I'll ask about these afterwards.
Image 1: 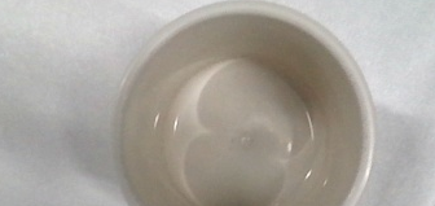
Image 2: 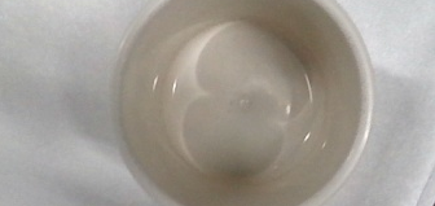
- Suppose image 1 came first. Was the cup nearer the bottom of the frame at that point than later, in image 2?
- yes
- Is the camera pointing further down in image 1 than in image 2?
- no
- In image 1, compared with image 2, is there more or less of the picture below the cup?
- less
